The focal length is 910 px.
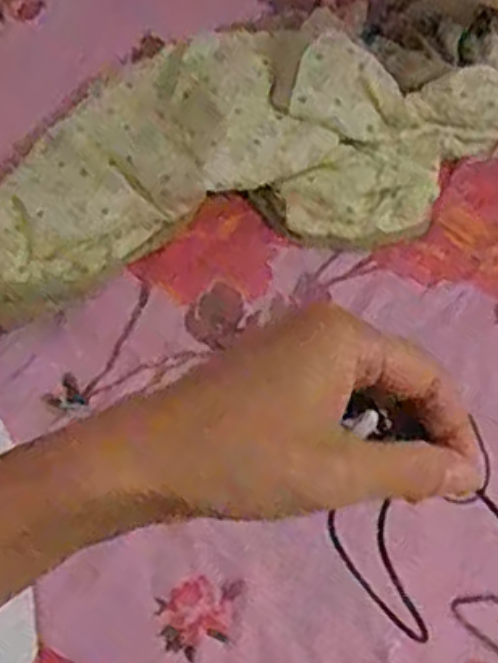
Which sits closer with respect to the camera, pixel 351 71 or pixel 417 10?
pixel 351 71

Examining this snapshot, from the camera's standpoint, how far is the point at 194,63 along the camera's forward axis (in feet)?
4.623

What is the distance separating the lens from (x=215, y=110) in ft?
4.462

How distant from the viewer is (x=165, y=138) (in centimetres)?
137.1

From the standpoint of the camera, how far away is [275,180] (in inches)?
52.99

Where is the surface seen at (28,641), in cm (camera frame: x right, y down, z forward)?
(-24.1, 33.8, 98.8)

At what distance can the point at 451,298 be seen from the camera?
127.3 centimetres

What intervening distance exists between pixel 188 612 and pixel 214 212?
0.585m

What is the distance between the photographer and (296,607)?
40.17 inches

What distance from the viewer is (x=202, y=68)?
4.589ft

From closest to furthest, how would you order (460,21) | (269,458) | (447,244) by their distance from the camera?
(269,458) → (447,244) → (460,21)

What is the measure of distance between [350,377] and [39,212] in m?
1.101

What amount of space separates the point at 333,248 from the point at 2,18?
0.805m

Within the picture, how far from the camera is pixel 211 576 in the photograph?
104.7 centimetres

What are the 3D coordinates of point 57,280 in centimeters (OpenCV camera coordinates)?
(-26.9, -7.0, 131.7)

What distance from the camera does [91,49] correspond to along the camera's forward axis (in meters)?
1.861

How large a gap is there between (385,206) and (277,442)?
42.59 inches

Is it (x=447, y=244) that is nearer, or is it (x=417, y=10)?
(x=447, y=244)

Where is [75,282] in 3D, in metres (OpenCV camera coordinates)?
(-0.245, -0.068, 1.325)

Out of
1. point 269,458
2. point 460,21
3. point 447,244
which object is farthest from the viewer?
point 460,21

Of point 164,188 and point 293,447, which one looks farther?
point 164,188

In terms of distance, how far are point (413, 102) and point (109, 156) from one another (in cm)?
45.5

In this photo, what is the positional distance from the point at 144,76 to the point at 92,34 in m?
0.477
